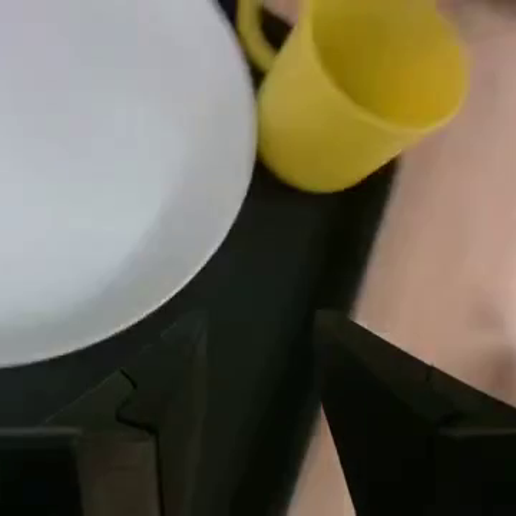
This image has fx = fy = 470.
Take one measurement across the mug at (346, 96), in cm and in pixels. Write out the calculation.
True size ≈ 9.8 cm
Opposite edges: (258, 96), (465, 96)
Size in the image = 465 - 258 = 207 px
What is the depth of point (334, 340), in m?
0.091
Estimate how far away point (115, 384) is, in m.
0.070
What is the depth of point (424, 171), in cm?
31.8
